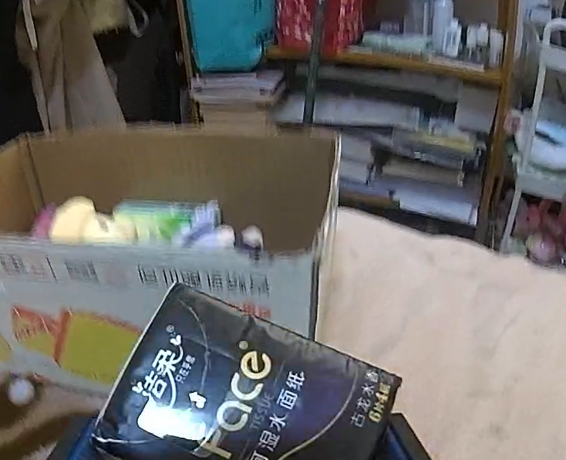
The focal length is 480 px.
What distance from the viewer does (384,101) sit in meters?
0.999

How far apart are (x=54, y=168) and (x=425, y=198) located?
843 mm

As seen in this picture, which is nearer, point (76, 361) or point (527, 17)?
point (76, 361)

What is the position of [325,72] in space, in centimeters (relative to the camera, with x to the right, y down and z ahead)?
(9.6, -34.1, 99.4)

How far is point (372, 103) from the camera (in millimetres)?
1000

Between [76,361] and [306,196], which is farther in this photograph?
[306,196]

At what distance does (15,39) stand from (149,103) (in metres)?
0.395

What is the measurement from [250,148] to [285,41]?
2.311ft

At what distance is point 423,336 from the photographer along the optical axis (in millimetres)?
302

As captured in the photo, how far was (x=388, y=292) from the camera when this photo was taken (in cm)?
33.6

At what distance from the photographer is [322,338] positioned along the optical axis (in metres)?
0.301

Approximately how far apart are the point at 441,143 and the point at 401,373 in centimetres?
77.7

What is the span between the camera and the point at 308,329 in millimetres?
198

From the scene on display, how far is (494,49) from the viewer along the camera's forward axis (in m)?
0.848

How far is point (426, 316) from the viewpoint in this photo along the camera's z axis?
0.317m

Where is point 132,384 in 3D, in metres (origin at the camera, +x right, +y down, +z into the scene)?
(-0.035, 0.035, 0.102)

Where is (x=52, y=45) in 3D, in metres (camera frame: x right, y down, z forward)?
(-0.495, -0.426, 0.914)

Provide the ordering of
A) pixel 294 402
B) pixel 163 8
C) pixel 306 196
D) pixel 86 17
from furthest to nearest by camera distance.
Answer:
pixel 163 8 → pixel 86 17 → pixel 306 196 → pixel 294 402

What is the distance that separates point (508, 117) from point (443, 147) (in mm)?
164

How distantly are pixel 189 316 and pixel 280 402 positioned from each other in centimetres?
3.0

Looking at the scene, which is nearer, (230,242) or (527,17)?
(230,242)

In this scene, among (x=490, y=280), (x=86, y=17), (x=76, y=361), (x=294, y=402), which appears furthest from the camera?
(x=86, y=17)

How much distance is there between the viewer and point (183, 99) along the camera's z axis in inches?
42.43
